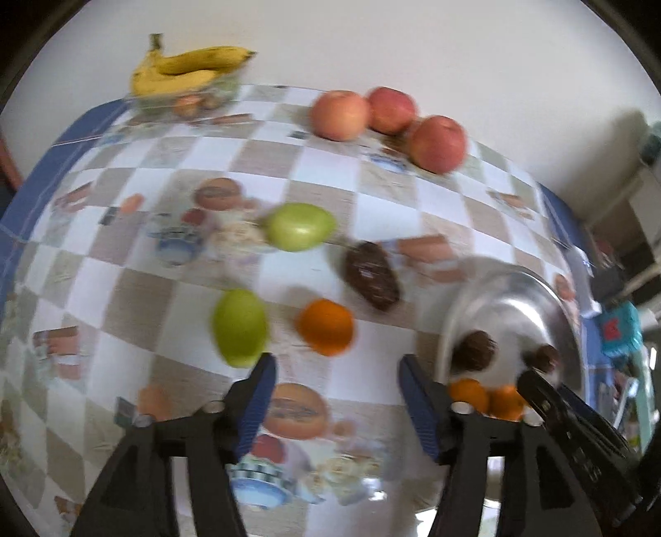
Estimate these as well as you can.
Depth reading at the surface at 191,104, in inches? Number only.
9.5
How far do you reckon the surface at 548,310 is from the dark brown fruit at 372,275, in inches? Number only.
8.8
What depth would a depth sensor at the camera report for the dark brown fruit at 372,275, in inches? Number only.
7.0
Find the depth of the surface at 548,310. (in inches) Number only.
8.5
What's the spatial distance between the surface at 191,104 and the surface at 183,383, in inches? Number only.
13.8
